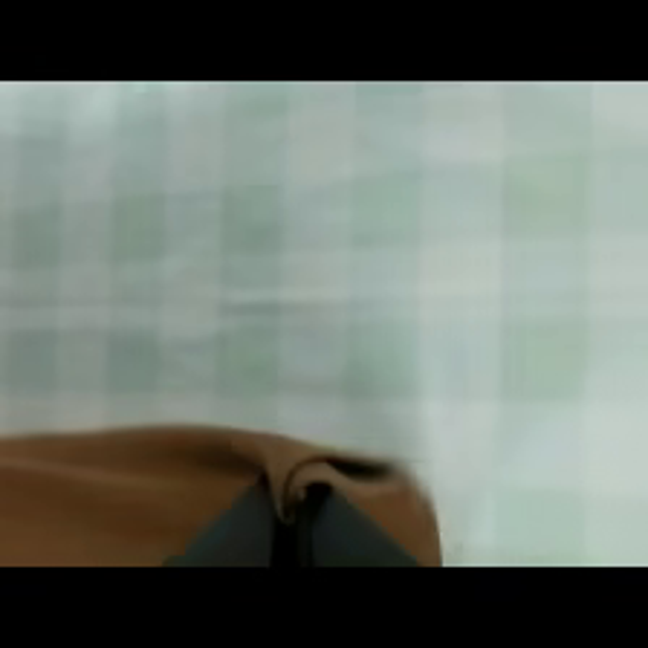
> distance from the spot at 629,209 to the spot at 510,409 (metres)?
0.108
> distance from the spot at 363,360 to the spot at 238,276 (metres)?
0.089
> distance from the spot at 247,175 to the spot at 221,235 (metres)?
0.038
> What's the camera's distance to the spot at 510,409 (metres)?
0.326
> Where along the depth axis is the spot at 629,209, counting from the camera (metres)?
0.311
